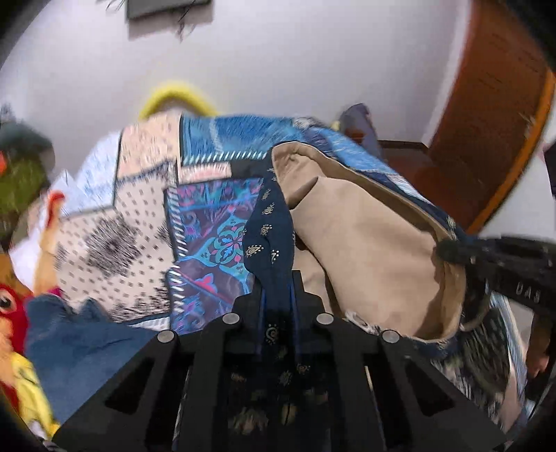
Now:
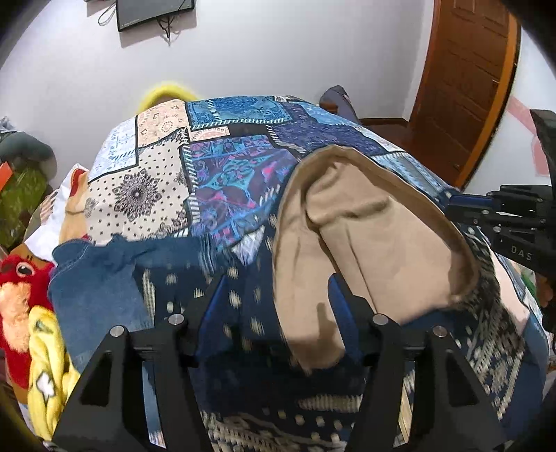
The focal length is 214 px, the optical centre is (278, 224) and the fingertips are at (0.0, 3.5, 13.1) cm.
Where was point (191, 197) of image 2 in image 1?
[174, 272]
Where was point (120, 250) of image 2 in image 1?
[90, 333]
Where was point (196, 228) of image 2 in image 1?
[178, 323]
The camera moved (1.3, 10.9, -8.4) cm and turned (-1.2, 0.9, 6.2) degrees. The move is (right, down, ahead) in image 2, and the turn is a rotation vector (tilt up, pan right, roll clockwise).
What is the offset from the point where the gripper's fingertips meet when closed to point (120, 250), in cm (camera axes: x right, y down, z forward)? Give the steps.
Same point in image 1: (90, 333)
Lens distortion: too large to triangulate
Depth by eye ~ 23.4 cm
Right of the camera ~ -21.8 cm
Down from the camera ~ 3.7 cm
Offset = (right, down, depth) - fingertips = (-21.8, 3.7, 23.4) - (0.0, 3.5, 13.1) = (-21.8, 0.2, 10.3) cm
Between the fingers? no
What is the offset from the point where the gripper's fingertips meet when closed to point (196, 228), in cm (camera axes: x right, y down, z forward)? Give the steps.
Same point in image 1: (178, 323)
Lens distortion: too large to triangulate
Depth by eye ~ 28.1 cm
Right of the camera ~ -11.4 cm
Down from the camera ~ 0.7 cm
Offset = (right, down, depth) - fingertips = (-11.4, 0.7, 28.1) - (0.0, 3.5, 13.1) = (-11.4, -2.8, 15.0) cm
Between the fingers? no
